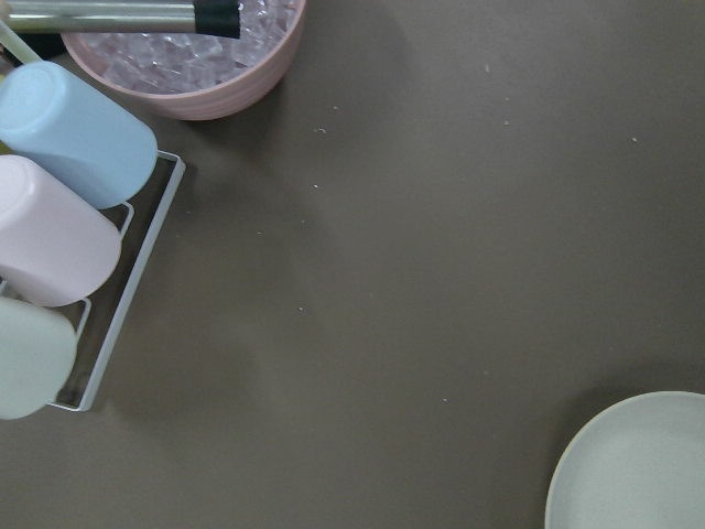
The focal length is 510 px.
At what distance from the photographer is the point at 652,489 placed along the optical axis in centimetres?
38.5

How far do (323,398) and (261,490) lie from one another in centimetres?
8.2

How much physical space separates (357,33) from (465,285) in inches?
10.33

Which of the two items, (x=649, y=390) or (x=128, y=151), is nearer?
(x=128, y=151)

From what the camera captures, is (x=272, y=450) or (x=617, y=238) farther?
(x=617, y=238)

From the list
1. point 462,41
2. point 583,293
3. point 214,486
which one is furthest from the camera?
point 462,41

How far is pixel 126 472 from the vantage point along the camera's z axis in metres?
0.40

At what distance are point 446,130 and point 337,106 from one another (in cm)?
10.2

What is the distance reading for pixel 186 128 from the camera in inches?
18.44

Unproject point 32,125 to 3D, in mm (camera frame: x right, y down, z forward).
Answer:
(-185, -82, 295)

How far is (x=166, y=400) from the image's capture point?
0.41 metres

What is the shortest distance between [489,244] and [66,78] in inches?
12.90

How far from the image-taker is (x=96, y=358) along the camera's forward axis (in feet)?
1.36

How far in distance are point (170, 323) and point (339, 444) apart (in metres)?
0.17

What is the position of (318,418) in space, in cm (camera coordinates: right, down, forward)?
(-2.7, 11.8, 40.2)

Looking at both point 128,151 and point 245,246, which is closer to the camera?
point 128,151

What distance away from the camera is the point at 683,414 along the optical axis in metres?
0.39

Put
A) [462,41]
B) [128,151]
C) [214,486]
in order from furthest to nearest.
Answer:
1. [462,41]
2. [214,486]
3. [128,151]

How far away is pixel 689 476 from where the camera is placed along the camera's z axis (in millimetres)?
386

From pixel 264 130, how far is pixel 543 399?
330 millimetres

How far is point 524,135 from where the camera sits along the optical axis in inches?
18.03

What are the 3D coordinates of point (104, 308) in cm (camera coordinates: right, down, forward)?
(-20.6, 3.4, 42.5)

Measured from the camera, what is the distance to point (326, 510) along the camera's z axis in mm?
385
